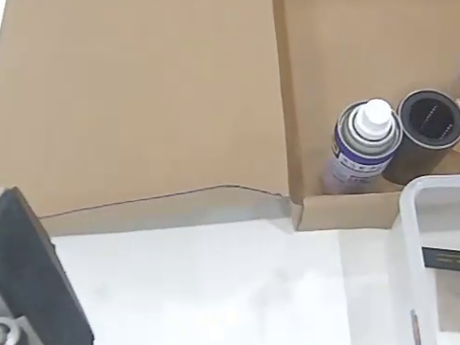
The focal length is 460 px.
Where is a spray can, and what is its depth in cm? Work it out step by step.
Position in the image: (369, 127)
Opposite edges: (332, 140), (392, 154)
Apparent size = √((392 - 332)² + (154 - 140)²) = 62 px
Actual size ≈ 4.0 cm
Distance from the camera = focal length · actual size / apparent size = 460 · 4.0 / 62 = 29.7 cm
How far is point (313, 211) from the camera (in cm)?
32.5
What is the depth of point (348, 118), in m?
0.297
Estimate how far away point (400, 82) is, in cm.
42.2
